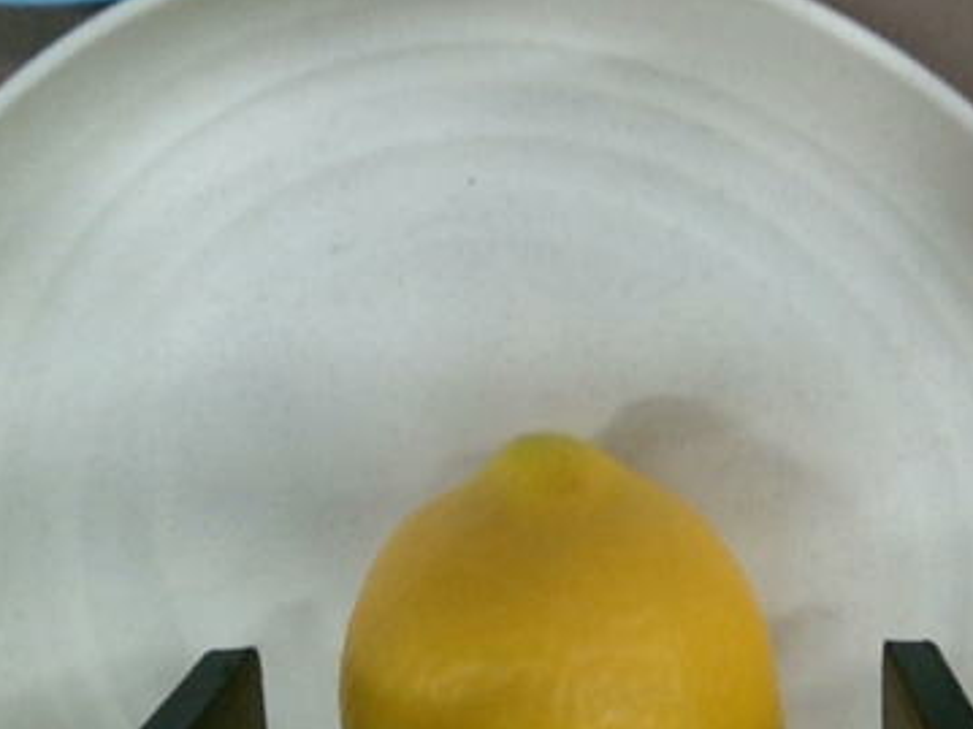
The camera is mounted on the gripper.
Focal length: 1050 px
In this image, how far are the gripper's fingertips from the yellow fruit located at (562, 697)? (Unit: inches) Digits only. 1.5
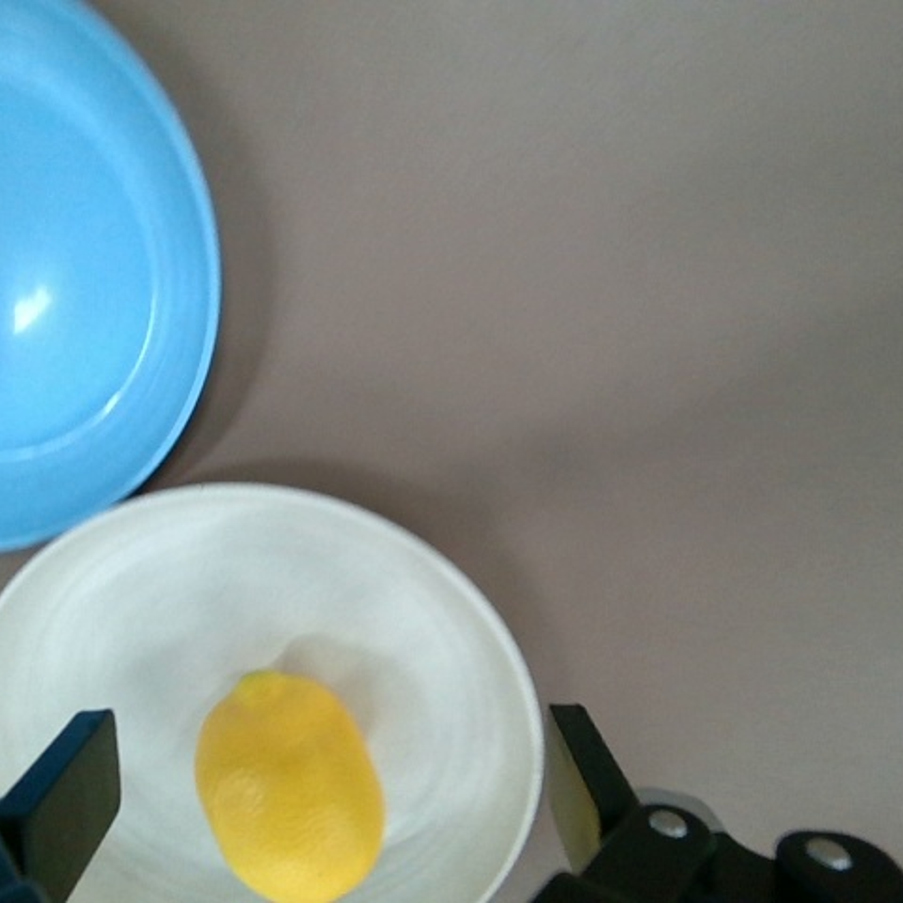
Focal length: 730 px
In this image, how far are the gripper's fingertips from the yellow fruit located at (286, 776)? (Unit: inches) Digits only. 3.8
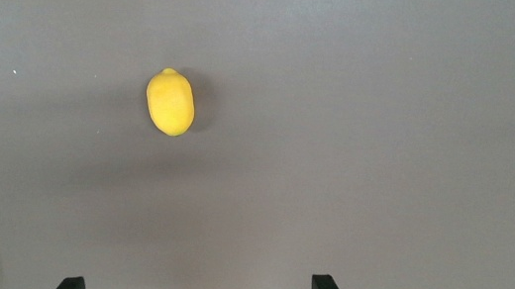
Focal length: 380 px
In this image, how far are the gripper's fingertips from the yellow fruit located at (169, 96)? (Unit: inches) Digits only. 14.0
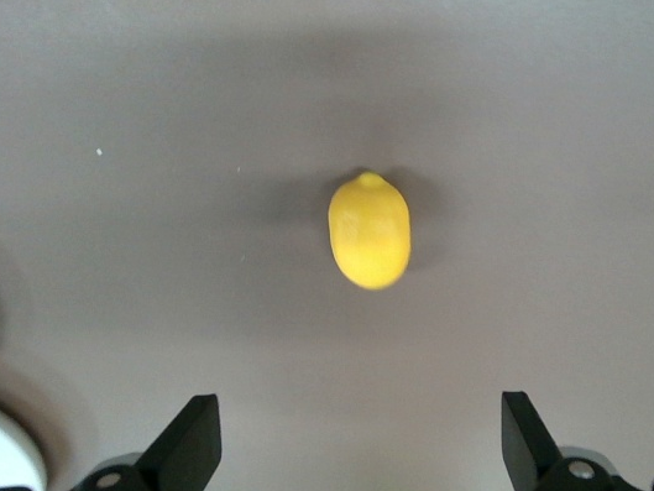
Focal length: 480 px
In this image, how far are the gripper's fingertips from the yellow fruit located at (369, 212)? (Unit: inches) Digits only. 7.5
